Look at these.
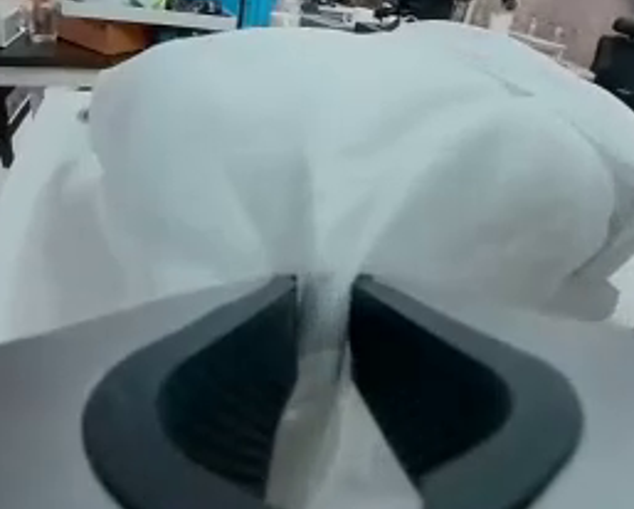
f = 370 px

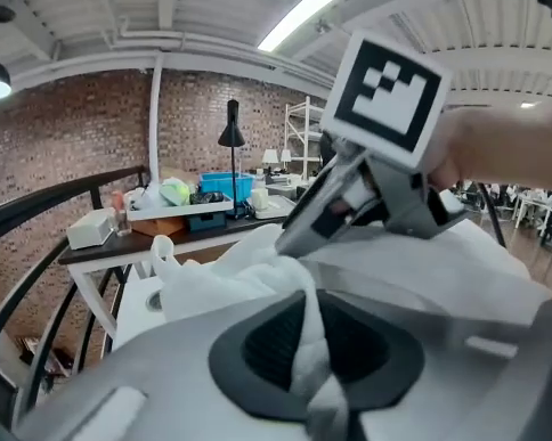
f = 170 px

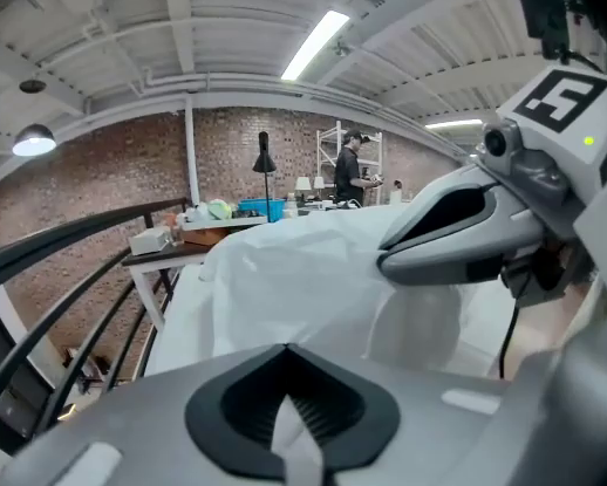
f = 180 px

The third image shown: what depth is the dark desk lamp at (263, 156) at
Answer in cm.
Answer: 85
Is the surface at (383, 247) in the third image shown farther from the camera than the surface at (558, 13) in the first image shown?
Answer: no
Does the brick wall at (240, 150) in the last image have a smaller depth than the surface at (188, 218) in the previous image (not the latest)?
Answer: no
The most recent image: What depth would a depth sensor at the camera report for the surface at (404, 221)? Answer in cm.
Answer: 13
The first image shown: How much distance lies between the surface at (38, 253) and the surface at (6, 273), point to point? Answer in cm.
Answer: 3
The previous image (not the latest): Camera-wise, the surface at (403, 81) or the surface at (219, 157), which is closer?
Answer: surface at (403, 81)
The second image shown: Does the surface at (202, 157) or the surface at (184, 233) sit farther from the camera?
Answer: surface at (202, 157)
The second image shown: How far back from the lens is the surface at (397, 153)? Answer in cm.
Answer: 9
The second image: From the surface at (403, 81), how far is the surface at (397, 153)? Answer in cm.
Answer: 5
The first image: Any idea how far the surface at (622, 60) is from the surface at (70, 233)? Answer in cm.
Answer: 399
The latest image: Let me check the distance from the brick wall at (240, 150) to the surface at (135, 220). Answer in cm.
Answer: 205
